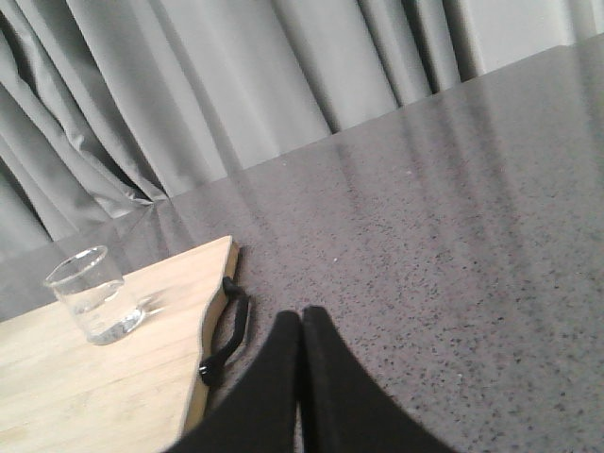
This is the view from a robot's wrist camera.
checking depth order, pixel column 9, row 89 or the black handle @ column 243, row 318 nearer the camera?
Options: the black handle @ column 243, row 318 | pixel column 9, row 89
the black handle @ column 243, row 318
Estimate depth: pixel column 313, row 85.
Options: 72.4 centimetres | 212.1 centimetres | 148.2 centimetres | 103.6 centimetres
72.4 centimetres
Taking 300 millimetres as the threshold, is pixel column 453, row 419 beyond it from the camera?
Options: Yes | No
No
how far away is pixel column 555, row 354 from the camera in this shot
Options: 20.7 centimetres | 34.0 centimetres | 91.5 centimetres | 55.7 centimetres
20.7 centimetres
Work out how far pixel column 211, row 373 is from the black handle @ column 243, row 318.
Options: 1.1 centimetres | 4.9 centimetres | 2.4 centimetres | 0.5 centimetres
4.9 centimetres
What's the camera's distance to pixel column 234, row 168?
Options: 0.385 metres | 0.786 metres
0.786 metres
